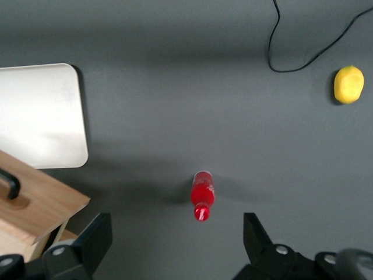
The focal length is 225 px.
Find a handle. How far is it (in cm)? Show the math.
Position in the image: (11, 183)
Edge pixels: (6, 171), (16, 197)
Apparent span = sqrt((16 - 6)**2 + (197 - 171)**2) = 28 px
Real span ~ 4.4 cm
Distance = focal length * real span / apparent span = 225 * 4.4 / 28 = 35.4 cm
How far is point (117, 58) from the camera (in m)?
0.552
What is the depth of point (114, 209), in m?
0.618
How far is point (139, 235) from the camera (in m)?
0.626
